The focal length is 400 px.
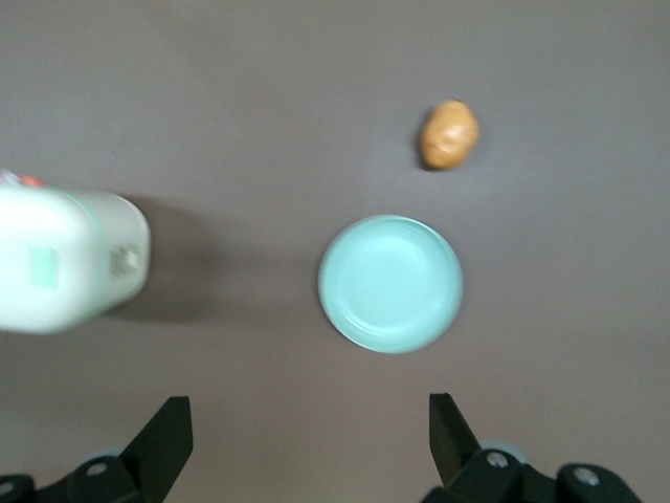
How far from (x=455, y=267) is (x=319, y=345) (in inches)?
9.21

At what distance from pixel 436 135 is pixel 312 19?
0.242 metres

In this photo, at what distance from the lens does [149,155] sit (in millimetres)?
589

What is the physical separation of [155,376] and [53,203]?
32.1 cm

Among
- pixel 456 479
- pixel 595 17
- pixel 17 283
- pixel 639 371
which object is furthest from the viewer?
pixel 639 371

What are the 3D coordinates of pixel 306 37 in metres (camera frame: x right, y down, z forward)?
(-0.047, -0.303, 0.566)

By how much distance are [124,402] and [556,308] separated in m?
0.687

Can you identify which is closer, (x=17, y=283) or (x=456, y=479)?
(x=456, y=479)

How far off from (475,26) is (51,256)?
0.605 m

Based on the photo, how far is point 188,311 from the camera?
0.615 m

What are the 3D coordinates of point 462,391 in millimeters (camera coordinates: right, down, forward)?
(190, 215, 622)

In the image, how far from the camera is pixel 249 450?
2.098ft

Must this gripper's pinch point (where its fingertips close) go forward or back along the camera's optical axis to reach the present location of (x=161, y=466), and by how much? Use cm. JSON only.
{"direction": "back", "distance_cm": 3.9}

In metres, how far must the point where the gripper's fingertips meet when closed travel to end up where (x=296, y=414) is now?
0.520

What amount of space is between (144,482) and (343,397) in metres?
0.548

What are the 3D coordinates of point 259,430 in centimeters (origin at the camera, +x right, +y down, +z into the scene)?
(-12.8, 28.2, 63.5)

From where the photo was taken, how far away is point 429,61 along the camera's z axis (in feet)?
1.859

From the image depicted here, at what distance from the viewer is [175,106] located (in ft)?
1.903

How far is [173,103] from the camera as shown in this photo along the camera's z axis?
579mm

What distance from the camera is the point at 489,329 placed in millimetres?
610

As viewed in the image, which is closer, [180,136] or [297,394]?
[180,136]

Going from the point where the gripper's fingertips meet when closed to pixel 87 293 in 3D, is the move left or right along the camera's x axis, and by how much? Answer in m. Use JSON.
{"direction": "left", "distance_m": 0.275}

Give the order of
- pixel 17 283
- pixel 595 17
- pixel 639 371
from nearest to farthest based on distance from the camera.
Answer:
pixel 17 283 < pixel 595 17 < pixel 639 371

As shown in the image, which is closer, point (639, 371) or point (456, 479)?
point (456, 479)

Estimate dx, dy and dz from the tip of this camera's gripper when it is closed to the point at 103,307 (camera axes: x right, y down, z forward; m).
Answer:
(-0.287, 0.016, 0.348)

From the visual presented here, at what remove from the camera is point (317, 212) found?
0.594 meters

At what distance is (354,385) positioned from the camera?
2.046 ft
